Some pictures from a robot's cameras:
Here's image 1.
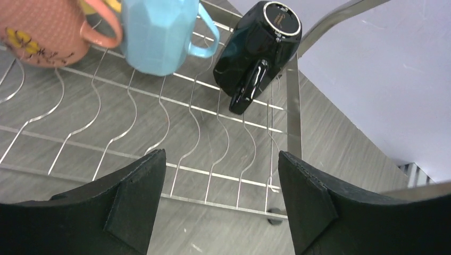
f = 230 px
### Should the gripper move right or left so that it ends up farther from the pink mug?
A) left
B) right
B) right

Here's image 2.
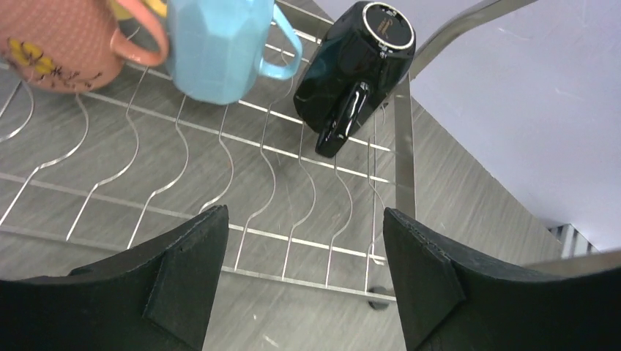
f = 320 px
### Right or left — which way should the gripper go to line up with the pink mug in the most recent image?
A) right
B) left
B) left

